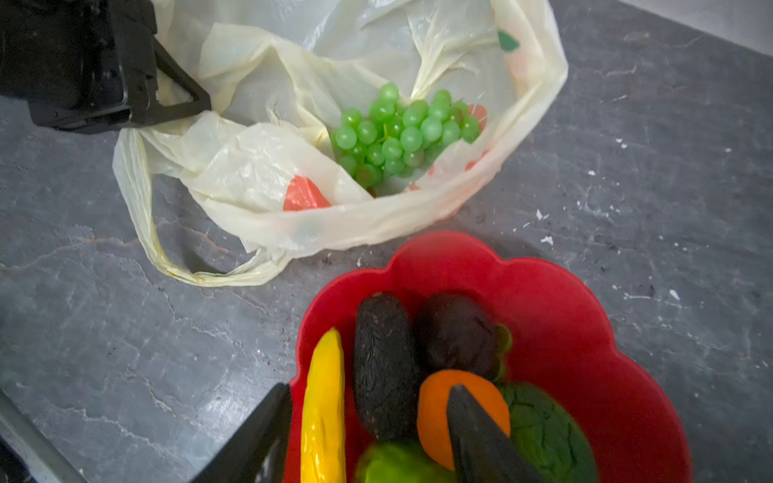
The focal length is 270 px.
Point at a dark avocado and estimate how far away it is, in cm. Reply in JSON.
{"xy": [387, 371], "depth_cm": 16.9}
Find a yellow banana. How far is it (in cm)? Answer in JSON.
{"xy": [323, 430], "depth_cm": 15.1}
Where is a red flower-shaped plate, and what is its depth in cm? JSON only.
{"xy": [567, 358], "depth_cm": 20.0}
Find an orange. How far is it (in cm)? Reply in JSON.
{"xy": [436, 388], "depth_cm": 15.8}
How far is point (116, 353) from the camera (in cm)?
23.0
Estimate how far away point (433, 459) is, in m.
0.158
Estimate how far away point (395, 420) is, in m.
0.168
